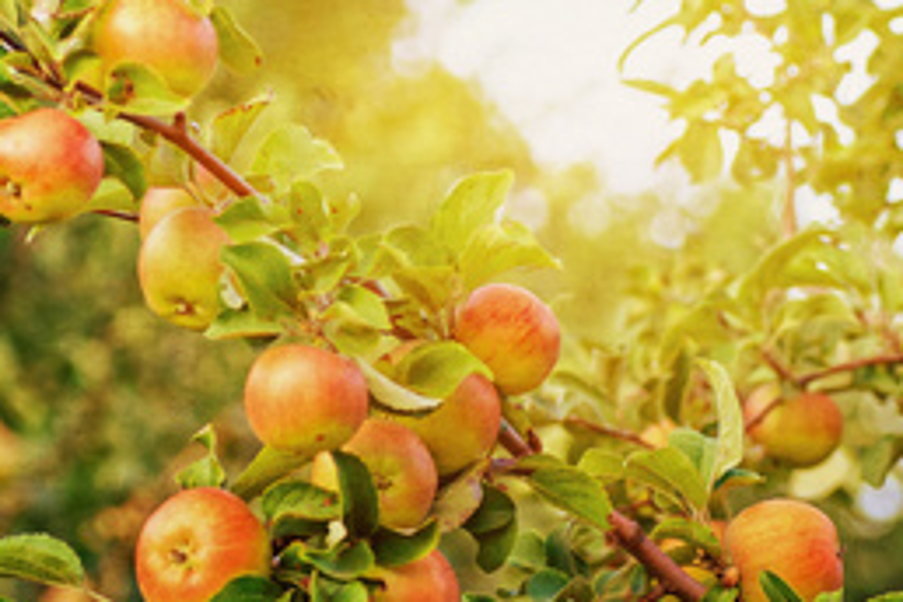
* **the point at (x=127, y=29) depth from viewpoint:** 101 cm
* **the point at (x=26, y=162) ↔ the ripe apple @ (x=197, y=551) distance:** 20 cm
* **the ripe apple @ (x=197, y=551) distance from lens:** 100 cm
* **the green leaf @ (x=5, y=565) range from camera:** 105 cm
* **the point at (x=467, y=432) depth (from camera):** 102 cm
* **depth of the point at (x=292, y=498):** 100 cm
